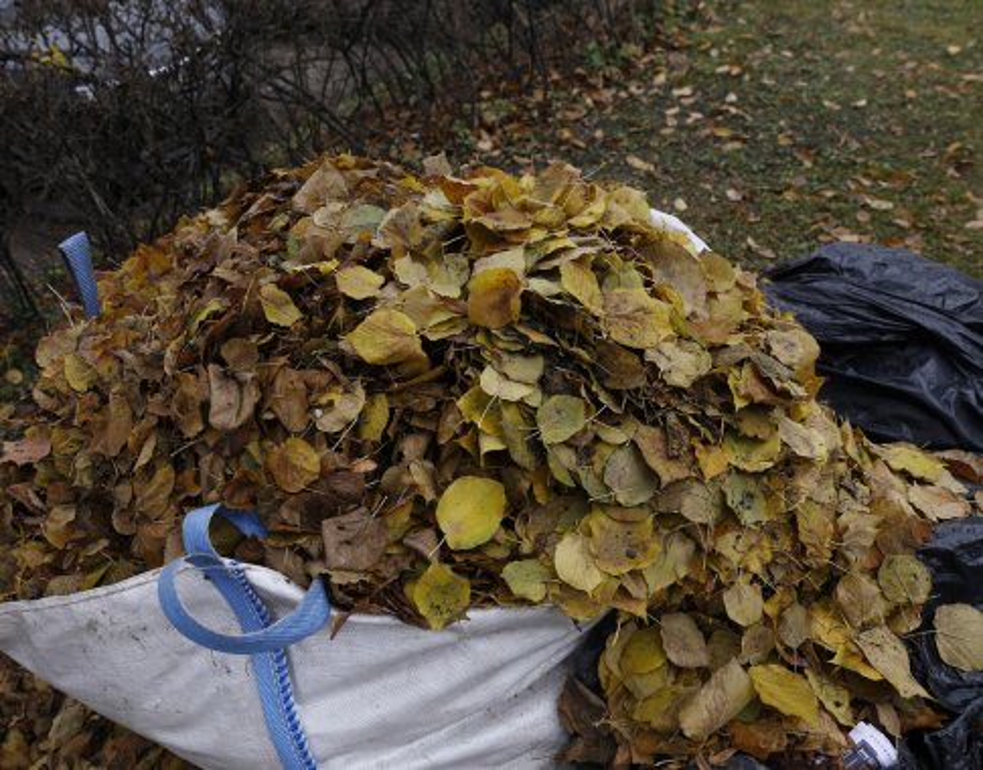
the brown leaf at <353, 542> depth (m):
1.60
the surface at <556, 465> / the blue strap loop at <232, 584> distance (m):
0.39
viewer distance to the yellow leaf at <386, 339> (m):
1.62
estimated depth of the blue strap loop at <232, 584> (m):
1.59
